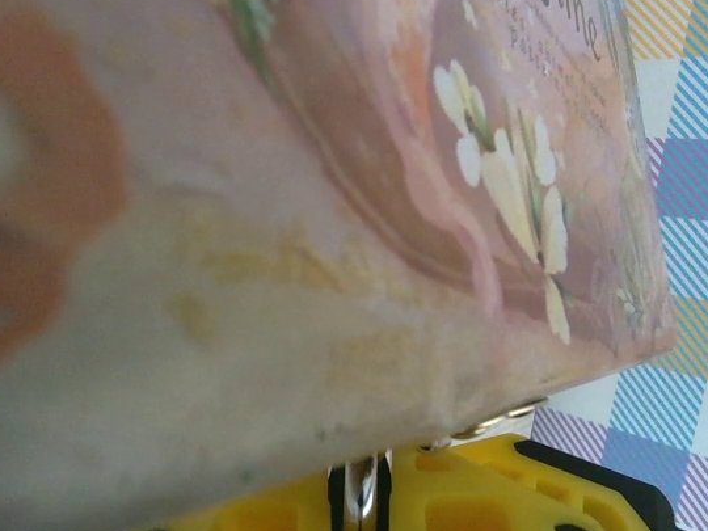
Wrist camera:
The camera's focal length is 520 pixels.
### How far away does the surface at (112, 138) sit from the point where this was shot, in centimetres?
Approximately 5.3 centimetres.

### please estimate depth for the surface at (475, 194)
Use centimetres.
Roughly 10.0 centimetres from the viewpoint.

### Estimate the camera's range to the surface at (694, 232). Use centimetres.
Looks like 57.4 centimetres.

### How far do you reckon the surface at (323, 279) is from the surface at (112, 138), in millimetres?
It comes to 30 millimetres.

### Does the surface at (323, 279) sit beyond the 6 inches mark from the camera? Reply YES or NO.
NO

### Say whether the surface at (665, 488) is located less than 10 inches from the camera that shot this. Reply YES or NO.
NO

